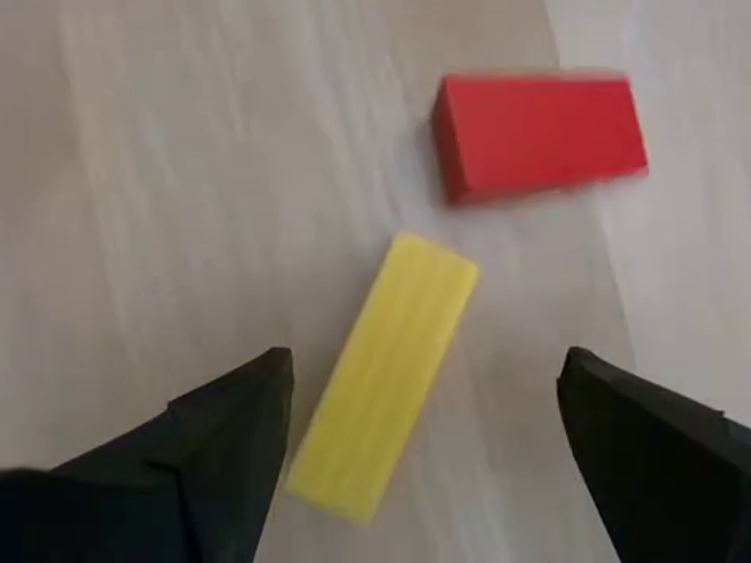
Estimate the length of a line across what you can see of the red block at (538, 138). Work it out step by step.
Real size ≈ 3.2 cm
Edge pixels: (527, 71), (547, 191)
Size in the image = √((547 − 527)² + (191 − 71)²) = 122 px
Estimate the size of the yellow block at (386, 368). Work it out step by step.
Real size ≈ 7.4 cm
Edge pixels: (323, 509), (443, 245)
Size in the image = √((443 − 323)² + (509 − 245)²) = 290 px
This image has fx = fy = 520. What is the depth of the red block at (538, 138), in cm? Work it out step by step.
Distance from the camera = focal length × real size / size in the image = 520 × 3.2 / 122 = 13.6 cm
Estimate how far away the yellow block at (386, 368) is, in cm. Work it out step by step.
Distance from the camera = focal length × real size / size in the image = 520 × 7.4 / 290 = 13.3 cm
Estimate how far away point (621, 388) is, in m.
0.085
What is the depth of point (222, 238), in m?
0.147
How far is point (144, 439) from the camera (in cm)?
6.5
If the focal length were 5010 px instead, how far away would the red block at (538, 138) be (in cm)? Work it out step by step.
Distance from the camera = focal length × real size / size in the image = 5010 × 3.2 / 122 = 131.4 cm
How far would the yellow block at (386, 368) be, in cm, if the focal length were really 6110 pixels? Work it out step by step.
Distance from the camera = focal length × real size / size in the image = 6110 × 7.4 / 290 = 155.9 cm
